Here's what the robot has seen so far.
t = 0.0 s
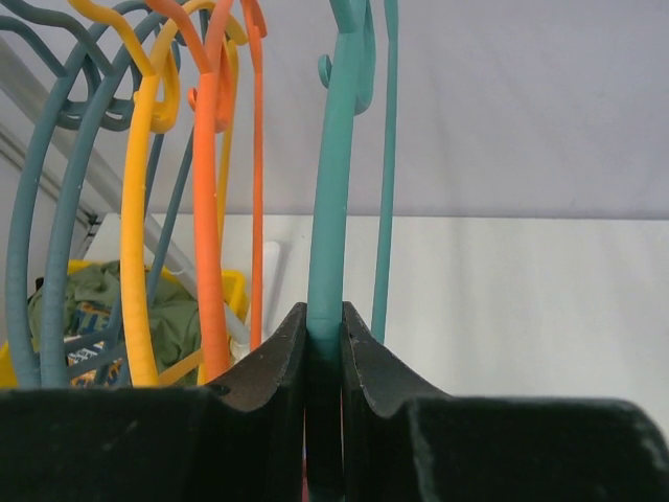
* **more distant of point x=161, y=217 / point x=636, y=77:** point x=161, y=217
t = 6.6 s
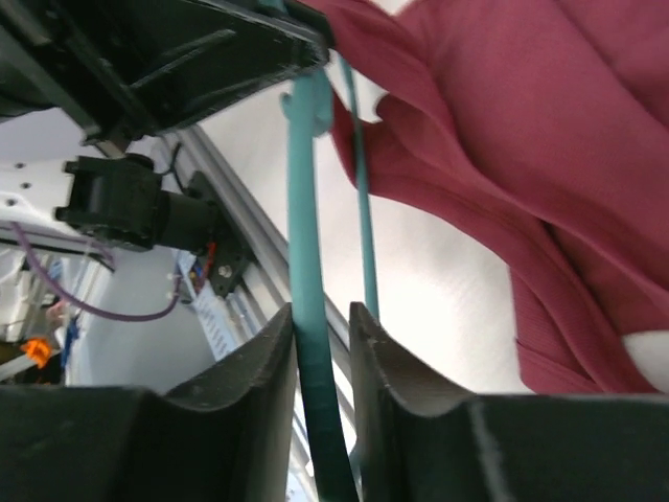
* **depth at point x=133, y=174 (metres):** 0.393
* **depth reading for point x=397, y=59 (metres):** 0.220
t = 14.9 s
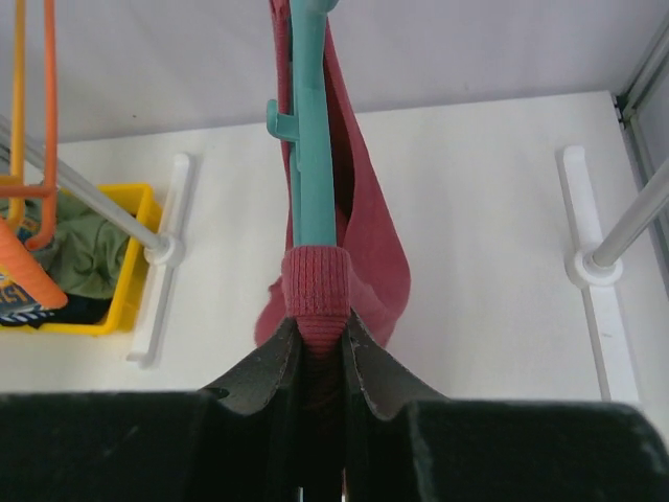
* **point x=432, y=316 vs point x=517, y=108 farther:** point x=517, y=108
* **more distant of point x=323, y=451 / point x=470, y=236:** point x=470, y=236
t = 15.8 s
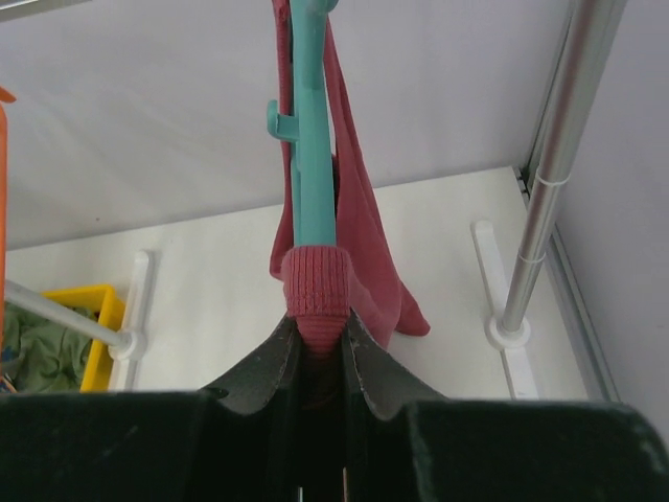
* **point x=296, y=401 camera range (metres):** 0.085
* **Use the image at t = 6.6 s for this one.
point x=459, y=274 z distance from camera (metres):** 0.255
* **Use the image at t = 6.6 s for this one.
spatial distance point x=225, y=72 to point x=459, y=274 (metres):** 0.174
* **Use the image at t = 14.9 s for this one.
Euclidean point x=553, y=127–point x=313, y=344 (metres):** 0.662
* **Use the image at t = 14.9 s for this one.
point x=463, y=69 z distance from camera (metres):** 0.627
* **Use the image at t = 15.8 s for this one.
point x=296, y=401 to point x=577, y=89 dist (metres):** 0.226
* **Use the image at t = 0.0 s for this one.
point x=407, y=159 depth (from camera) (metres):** 0.623
